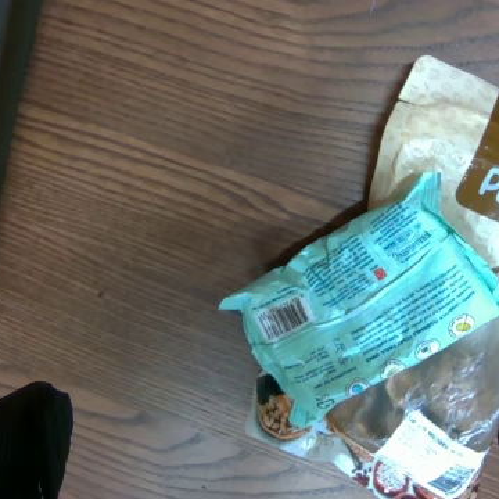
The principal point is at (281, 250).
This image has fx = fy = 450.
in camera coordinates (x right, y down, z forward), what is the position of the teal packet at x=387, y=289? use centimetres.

(5.1, 1.8, 21.4)

